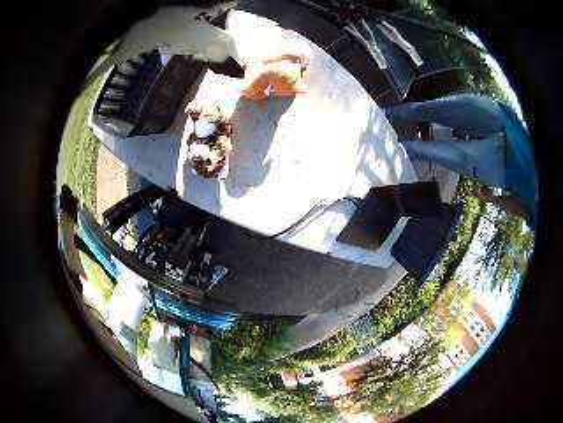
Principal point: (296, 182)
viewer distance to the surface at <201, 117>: 20.5 centimetres
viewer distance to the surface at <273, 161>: 34.0 centimetres
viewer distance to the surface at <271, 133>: 31.3 centimetres
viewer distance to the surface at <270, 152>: 32.9 centimetres
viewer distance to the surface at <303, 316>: 163.3 centimetres
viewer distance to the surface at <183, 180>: 29.0 centimetres
